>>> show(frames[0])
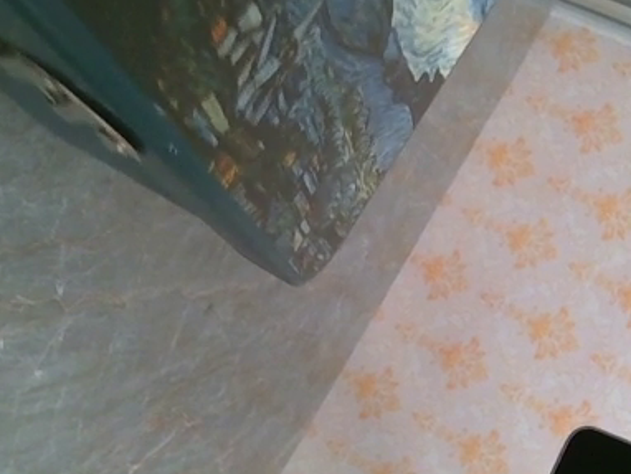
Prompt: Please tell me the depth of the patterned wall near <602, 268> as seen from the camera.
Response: 25.5 inches

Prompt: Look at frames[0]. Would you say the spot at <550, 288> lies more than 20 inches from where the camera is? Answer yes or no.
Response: yes

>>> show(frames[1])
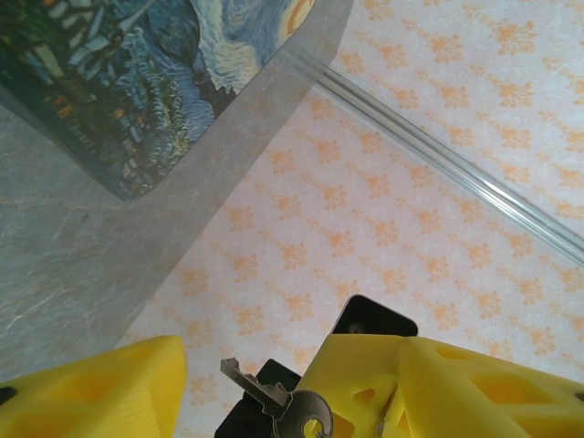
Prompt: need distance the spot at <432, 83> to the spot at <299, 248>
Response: 14.6 inches

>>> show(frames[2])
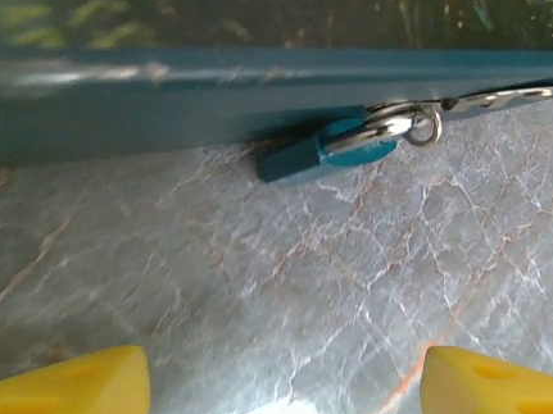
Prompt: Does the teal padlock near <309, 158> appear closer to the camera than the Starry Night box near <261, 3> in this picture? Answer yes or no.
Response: no

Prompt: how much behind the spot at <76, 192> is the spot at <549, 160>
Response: 3.8 inches

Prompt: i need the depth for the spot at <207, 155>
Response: 4.8 inches

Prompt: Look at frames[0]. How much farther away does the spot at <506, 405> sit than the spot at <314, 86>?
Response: 20.9 inches

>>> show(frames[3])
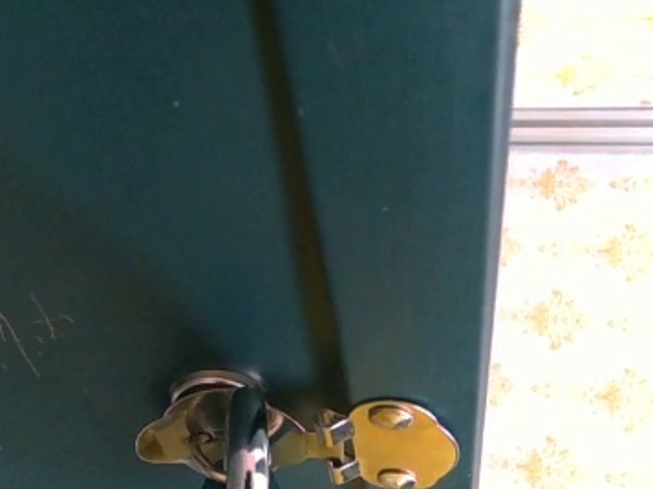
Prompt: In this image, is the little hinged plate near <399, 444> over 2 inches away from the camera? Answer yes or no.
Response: yes

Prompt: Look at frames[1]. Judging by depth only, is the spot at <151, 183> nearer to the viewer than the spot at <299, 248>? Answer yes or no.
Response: yes

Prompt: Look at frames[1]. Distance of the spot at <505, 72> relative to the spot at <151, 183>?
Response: 22.0 inches

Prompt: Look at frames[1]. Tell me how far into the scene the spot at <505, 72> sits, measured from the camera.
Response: 20.1 inches

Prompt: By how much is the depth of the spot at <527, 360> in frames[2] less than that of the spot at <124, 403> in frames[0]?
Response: 3.2 inches

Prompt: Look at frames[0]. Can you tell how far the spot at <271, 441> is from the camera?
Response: 20.4 inches

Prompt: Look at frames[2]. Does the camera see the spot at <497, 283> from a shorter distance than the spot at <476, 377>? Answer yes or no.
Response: no

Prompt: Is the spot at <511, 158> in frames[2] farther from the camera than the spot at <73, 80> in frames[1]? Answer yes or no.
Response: yes

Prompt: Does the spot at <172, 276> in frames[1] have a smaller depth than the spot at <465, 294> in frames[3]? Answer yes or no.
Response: no

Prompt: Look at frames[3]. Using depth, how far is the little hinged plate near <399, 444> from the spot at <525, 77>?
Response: 27.1 inches

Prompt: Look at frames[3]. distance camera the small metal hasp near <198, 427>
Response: 3.3 inches

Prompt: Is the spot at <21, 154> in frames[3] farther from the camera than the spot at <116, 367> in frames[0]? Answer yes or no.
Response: no

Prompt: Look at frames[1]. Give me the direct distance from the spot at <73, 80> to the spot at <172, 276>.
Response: 24.0 inches

